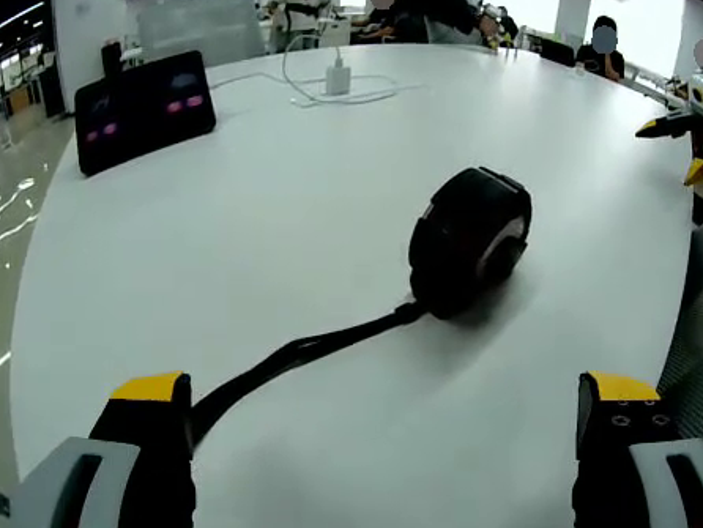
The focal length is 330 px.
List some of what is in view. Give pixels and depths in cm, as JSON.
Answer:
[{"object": "table", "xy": [443, 93], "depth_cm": 60.8}, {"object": "strap", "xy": [295, 352], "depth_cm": 19.3}, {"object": "tape measure", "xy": [470, 240], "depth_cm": 16.9}]

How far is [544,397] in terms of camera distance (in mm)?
168

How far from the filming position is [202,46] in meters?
0.85

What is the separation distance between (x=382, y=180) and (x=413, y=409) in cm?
24.1

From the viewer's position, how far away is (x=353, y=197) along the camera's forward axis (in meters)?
0.32

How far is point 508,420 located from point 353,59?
1011 mm

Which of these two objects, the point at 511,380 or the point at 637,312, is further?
the point at 637,312

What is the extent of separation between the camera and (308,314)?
22.0 cm

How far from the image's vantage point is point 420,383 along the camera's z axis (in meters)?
0.18

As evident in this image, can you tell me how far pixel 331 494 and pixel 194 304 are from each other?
15.6 cm

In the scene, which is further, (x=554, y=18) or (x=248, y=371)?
(x=554, y=18)

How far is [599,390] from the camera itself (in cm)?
7.8

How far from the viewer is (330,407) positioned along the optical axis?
17.3 centimetres

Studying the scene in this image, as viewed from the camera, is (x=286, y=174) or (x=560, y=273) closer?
(x=560, y=273)

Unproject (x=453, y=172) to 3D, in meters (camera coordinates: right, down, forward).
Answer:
(0.115, -0.104, 0.357)

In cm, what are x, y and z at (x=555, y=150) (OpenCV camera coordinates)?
(31.4, -17.1, 42.2)

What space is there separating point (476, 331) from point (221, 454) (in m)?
0.17

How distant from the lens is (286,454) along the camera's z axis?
153mm
